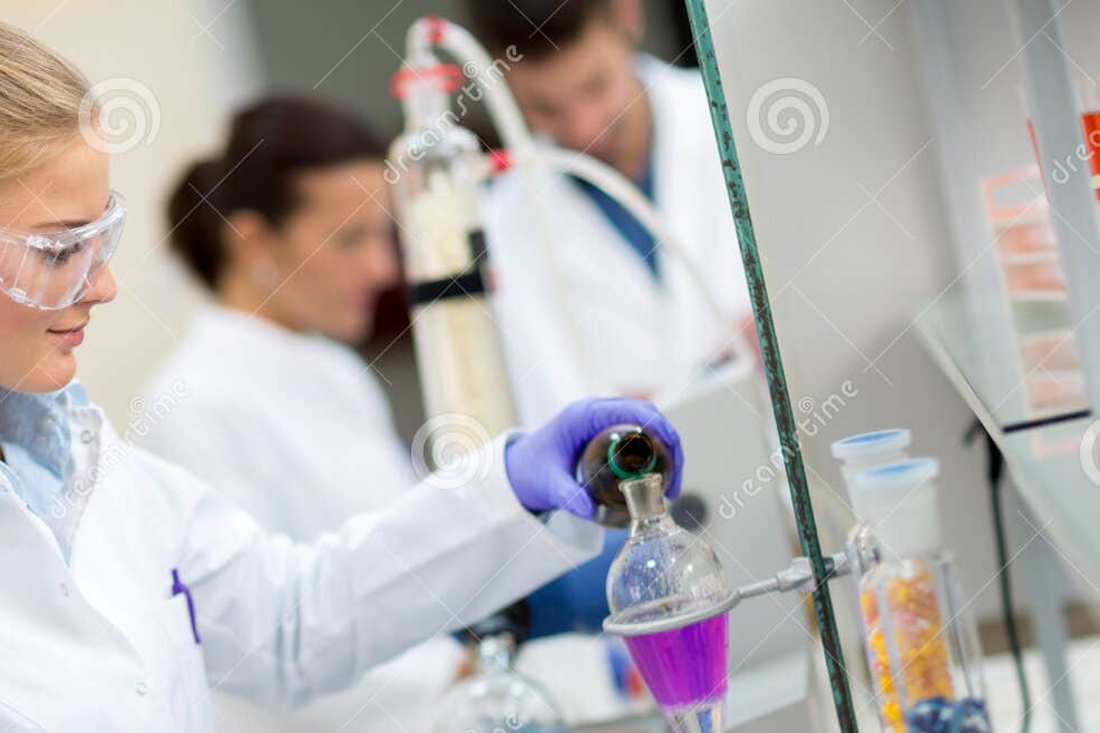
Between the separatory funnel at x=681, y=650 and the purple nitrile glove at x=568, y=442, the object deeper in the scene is the purple nitrile glove.
